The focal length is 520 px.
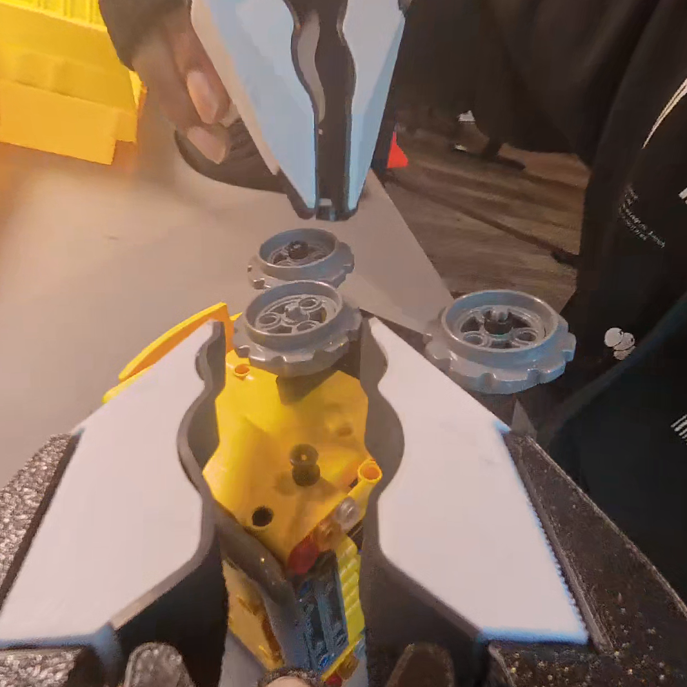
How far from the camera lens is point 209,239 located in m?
0.405

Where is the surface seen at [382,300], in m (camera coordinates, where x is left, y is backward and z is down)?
(-0.029, -0.426, -0.033)

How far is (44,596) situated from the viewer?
6.1cm

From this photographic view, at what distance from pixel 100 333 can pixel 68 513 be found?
241 millimetres

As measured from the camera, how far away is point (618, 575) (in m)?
0.071

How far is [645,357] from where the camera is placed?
295 mm

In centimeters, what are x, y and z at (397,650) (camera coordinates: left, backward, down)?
(-0.7, -7.3, 4.5)

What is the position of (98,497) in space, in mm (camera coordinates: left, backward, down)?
(38, -76, 24)

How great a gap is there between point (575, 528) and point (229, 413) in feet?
0.310

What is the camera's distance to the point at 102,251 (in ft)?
1.139

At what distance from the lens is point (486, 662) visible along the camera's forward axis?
62mm

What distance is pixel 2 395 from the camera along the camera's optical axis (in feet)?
0.781

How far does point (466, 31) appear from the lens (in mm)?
372

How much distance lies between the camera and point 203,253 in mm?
389
